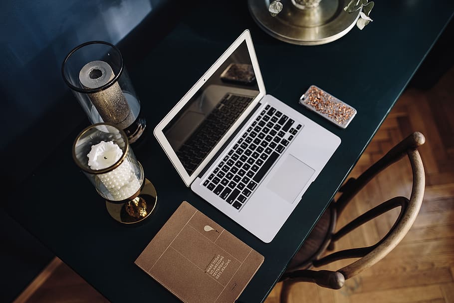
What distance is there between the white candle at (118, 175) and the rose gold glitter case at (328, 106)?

0.54 m.

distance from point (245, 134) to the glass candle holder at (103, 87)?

0.36 m.

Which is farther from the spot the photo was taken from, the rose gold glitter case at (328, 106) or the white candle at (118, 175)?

The rose gold glitter case.

